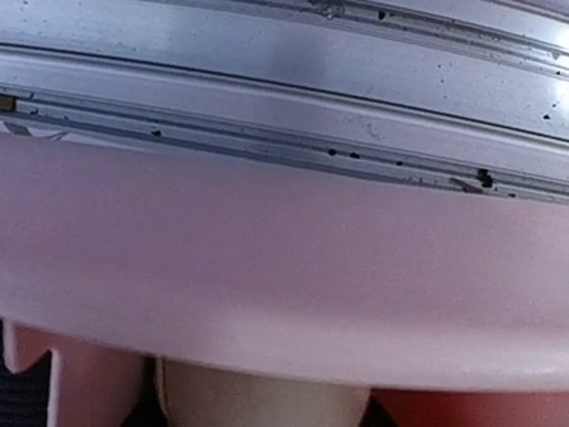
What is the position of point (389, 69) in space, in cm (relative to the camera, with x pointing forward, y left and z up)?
(15.4, -3.3, 4.4)

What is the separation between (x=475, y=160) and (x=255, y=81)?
0.239ft

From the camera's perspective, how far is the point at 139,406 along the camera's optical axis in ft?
0.283

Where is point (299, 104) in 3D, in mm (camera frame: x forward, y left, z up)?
(151, -5, 32)

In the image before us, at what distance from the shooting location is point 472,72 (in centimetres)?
15.5

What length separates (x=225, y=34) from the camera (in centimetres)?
15.3

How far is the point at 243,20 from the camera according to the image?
0.152 metres

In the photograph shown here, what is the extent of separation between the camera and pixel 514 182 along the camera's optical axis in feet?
0.512

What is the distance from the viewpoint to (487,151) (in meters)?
0.156

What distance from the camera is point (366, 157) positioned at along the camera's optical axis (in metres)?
0.153

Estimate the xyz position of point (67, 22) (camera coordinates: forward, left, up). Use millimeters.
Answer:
(152, 71, 62)

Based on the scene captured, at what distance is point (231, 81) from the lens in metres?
0.153

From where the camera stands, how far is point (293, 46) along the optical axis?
153mm
